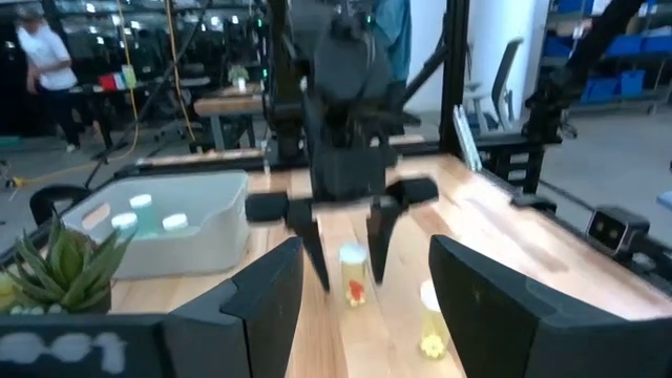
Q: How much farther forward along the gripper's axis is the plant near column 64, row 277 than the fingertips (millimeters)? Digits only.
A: 138
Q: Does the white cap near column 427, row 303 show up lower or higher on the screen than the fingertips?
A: lower
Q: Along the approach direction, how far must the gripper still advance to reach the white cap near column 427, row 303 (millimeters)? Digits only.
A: 131
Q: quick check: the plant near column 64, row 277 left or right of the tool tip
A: left
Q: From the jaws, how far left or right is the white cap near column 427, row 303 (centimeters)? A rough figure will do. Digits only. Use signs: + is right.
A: 6
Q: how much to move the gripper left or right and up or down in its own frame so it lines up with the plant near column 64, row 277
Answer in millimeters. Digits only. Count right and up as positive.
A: -236, -105
